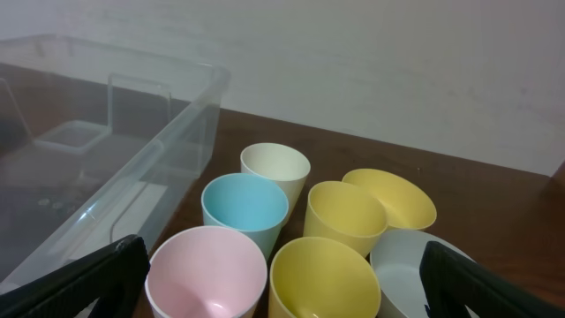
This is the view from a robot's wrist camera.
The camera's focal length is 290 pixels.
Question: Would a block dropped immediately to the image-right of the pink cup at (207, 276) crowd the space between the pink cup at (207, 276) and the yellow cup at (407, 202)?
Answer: yes

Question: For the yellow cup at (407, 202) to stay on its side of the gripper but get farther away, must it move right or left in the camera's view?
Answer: right

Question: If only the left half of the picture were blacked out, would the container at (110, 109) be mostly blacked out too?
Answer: yes

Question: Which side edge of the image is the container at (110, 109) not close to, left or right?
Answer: right

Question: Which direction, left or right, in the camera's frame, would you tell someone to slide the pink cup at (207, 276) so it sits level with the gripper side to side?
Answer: right

